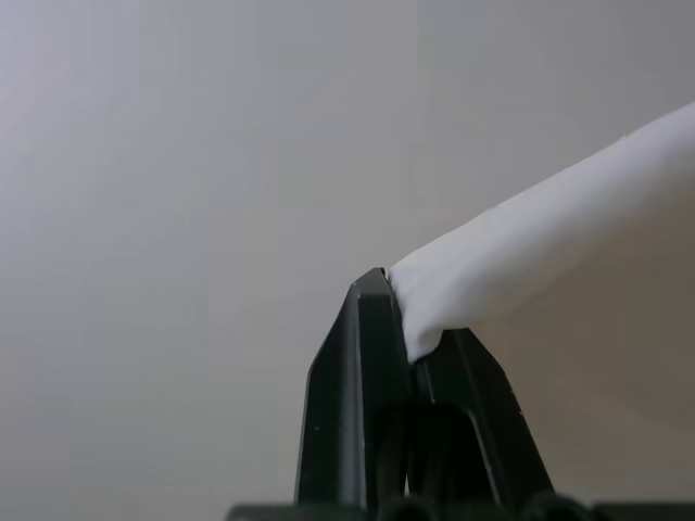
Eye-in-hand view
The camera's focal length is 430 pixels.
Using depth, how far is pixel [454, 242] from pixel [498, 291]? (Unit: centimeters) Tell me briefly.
I get 1 cm.
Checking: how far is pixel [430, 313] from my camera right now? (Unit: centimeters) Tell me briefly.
7 cm.
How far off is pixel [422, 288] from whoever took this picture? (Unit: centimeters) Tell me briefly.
About 7 cm.
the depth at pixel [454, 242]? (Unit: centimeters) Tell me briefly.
That's 8 cm.
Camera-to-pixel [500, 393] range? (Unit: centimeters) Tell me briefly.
Around 6 cm.
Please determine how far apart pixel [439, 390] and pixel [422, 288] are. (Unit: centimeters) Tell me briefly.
roughly 2 cm
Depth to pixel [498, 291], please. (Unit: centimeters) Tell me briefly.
That's 8 cm.
